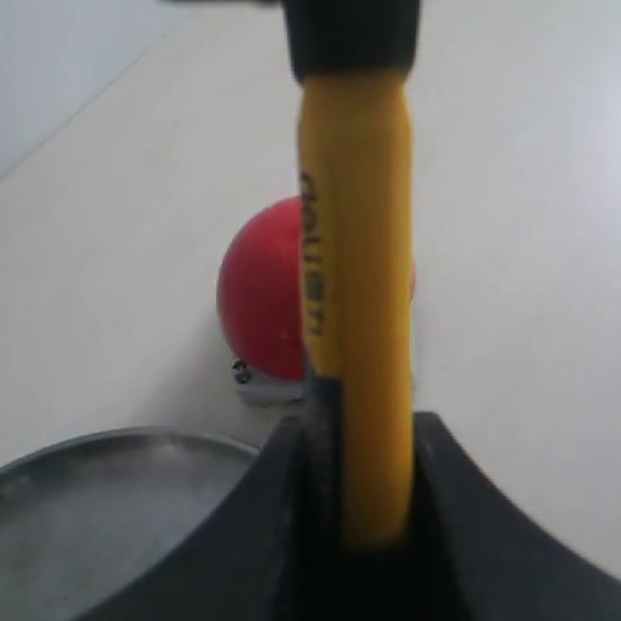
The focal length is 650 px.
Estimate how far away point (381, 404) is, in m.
0.079
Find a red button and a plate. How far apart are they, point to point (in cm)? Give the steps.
Red button: pixel (261, 303), depth ≈ 26.0 cm
Plate: pixel (50, 529), depth ≈ 28.2 cm
Difference in the image plane ≈ 13.5 cm
Depth difference = 28.2 - 26.0 = 2.2 cm
Straight-line distance = sqrt(difference in the image plane^2 + depth difference^2) = sqrt(13.5^2 + 2.2^2) = 13.7 cm
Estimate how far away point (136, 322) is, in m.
0.344
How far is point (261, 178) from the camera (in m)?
0.389
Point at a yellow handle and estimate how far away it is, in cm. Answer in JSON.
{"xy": [352, 264], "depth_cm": 7.3}
